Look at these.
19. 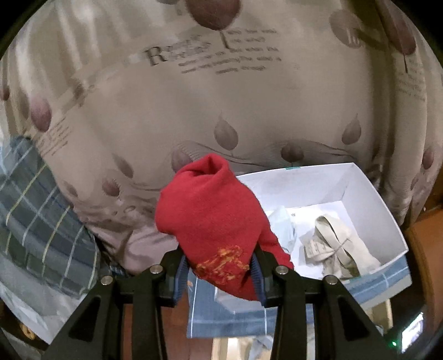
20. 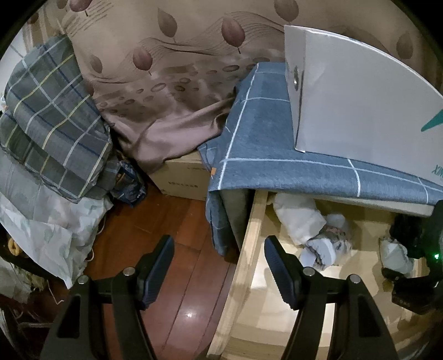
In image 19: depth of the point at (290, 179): 0.319 m
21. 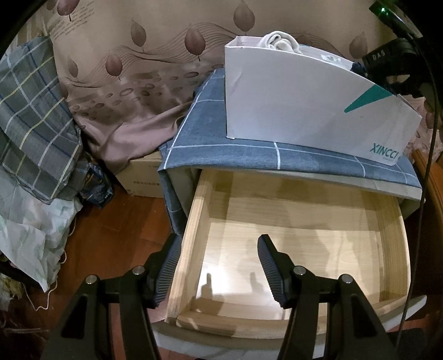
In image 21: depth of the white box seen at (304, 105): 0.146 m
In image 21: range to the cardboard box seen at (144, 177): 0.574 m
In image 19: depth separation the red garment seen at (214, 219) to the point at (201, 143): 0.294 m
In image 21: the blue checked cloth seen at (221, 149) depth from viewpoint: 0.187 m
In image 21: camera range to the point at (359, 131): 0.149 m
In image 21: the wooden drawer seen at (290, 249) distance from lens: 0.257 m
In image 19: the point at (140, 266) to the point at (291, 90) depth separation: 0.313 m
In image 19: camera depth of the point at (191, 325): 0.225 m
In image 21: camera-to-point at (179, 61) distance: 0.361 m
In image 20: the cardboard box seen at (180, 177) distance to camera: 0.561 m
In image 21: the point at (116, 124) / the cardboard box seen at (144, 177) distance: 0.252 m
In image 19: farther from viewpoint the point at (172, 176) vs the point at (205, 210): The point at (172, 176)
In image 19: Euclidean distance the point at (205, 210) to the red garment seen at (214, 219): 0.007 m
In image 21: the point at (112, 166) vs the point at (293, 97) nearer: The point at (293, 97)
